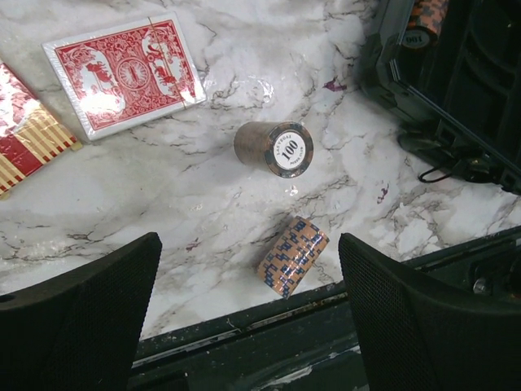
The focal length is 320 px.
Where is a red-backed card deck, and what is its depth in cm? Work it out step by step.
Location: (127, 75)
Edge pixels: (67, 93), (187, 50)
Size in pixels = √((187 - 67)² + (93 - 50)²) = 127 px
Physical size ≈ 8.8 cm
Distance from the camera = focal length × physical size / size in pixels = 320 × 8.8 / 127 = 22.2 cm
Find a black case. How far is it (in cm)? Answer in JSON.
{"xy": [453, 90], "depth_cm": 32.7}
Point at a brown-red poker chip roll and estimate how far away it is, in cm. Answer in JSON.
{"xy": [429, 12], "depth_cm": 27.5}
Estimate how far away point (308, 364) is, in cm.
35.8
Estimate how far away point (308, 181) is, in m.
0.319
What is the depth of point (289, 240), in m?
0.288
